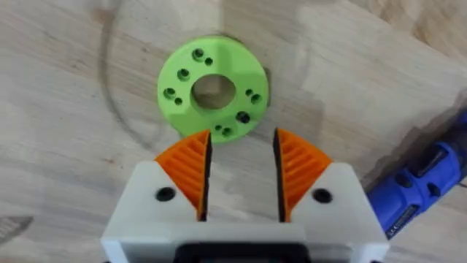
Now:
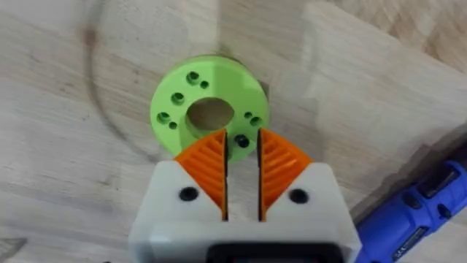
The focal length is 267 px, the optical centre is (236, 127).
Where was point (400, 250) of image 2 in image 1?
[392, 228]
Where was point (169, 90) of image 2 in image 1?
[175, 67]
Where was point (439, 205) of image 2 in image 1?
[429, 183]
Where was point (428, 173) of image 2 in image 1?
[419, 154]
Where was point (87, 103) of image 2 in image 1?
[97, 80]
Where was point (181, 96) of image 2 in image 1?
[186, 73]
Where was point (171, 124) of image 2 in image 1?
[176, 100]
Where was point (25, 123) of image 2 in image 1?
[37, 99]
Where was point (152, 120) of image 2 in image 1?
[159, 96]
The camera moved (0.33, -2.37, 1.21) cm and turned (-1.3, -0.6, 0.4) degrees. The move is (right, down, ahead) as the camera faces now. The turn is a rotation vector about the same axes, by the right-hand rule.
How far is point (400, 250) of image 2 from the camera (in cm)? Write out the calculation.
In image 1: (392, 228)
Lens distortion: small
With the camera's turn undone = (392, 228) rotated by (1.3, 0.6, -0.4) degrees = (395, 221)
Parallax in y = 221 - 250 = -29 px
Pixels from centre = 221 - 127 = 94 px
Depth = (focal length * move down - pixels from centre * move ahead) / parallax = (267 * (-2.37) - 94 * 1.21) / (-29) = (-632.79 - 113.74) / (-29) = -746.53 / (-29) = 25.7 cm
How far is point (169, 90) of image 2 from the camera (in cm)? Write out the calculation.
In image 1: (175, 67)
Lens distortion: small
With the camera's turn undone = (175, 67) rotated by (1.3, 0.6, -0.4) degrees = (177, 61)
Parallax in y = 61 - 90 = -29 px
Pixels from centre = 61 - 127 = -66 px
Depth = (focal length * move down - pixels from centre * move ahead) / parallax = (267 * (-2.37) - (-66) * 1.21) / (-29) = (-632.79 - (-79.86)) / (-29) = -552.93 / (-29) = 19.1 cm
